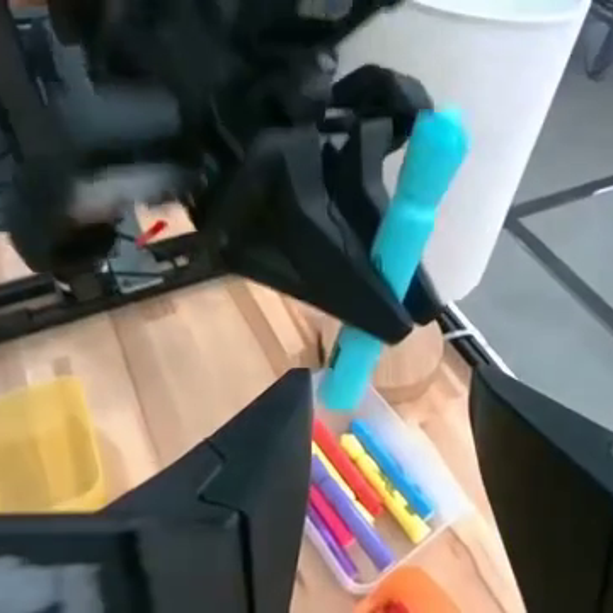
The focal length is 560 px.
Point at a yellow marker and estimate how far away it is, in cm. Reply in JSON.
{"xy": [411, 521], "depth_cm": 50.7}
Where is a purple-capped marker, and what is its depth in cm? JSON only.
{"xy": [373, 545], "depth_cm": 47.7}
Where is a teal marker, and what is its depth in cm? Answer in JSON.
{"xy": [438, 147], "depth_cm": 15.2}
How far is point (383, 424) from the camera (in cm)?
54.5
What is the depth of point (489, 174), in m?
0.389
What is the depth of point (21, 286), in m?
0.640
